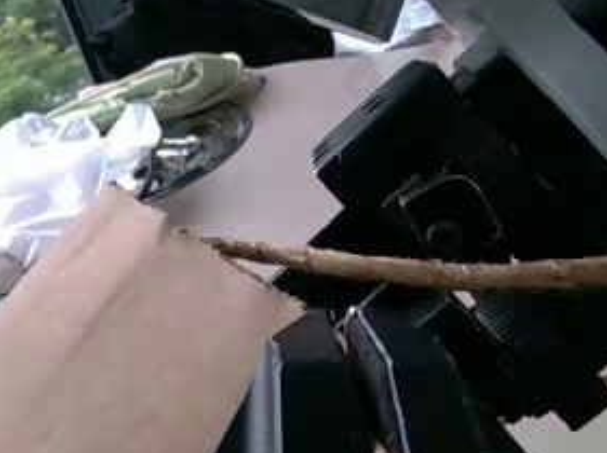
Pixel (x=551, y=328) sits 5.5 inches from the camera.
In the comparison between pixel (x=307, y=408) and pixel (x=221, y=341), the closer to the camera is pixel (x=307, y=408).
Between pixel (x=307, y=408) and pixel (x=113, y=322), the distance is 3.2 inches.
Straight-line distance, pixel (x=221, y=341) to pixel (x=551, y=328): 2.2 inches.
